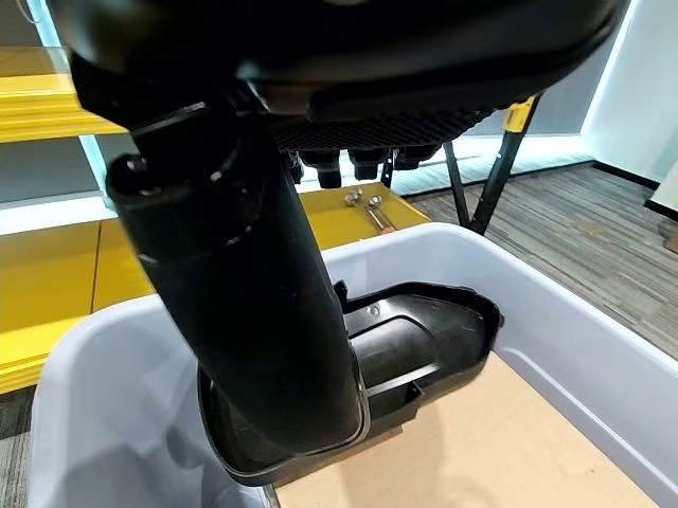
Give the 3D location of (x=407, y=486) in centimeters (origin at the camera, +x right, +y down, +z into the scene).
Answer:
(5.7, 17.8, 25.3)

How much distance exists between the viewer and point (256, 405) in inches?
3.25

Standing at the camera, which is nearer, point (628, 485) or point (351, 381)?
point (351, 381)

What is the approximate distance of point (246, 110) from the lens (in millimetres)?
59

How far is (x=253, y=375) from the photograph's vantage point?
7.6 centimetres

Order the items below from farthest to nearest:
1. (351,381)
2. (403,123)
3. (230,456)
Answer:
(230,456), (351,381), (403,123)

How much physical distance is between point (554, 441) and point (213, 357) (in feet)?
1.090

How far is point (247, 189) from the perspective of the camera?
0.059m

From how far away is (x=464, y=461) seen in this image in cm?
26.8

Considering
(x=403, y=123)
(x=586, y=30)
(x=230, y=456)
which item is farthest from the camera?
(x=230, y=456)

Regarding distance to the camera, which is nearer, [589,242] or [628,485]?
[628,485]

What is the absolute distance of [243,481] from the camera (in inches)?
9.23

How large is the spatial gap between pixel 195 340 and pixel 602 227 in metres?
1.802

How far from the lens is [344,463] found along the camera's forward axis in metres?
0.266

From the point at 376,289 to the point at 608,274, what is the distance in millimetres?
1191

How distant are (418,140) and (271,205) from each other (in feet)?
0.123

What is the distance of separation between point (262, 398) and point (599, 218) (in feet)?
6.109

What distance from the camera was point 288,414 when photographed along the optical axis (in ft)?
0.278

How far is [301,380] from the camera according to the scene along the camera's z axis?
0.080m

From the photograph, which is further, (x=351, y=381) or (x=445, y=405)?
(x=445, y=405)

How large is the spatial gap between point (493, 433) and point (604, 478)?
0.288 feet

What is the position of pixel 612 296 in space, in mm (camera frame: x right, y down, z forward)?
(912, 116, 1046)

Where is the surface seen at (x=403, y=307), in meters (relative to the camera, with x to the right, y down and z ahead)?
(0.075, 0.051, 0.356)
